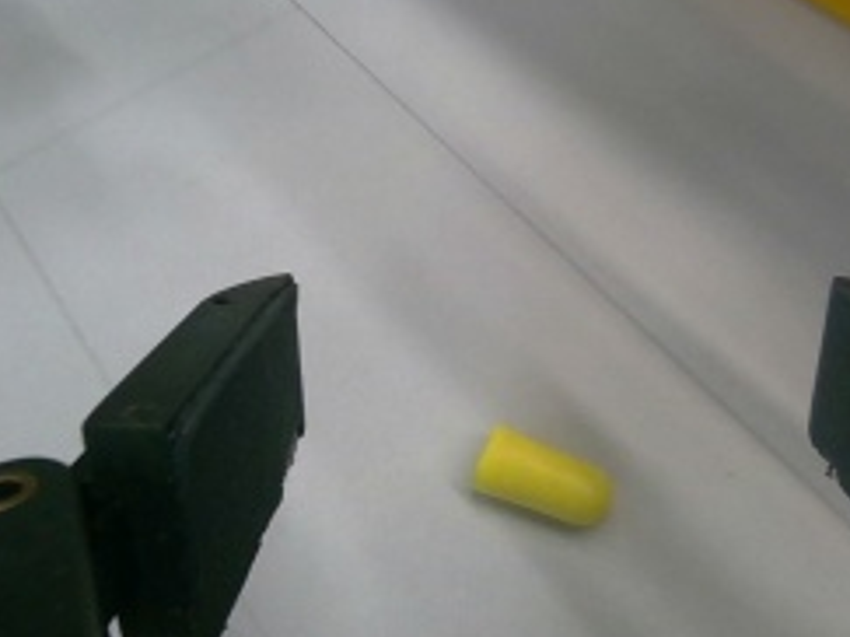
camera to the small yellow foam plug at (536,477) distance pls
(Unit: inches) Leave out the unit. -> 5.3
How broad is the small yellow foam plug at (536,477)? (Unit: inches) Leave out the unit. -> 0.5
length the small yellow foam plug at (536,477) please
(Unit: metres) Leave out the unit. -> 0.024
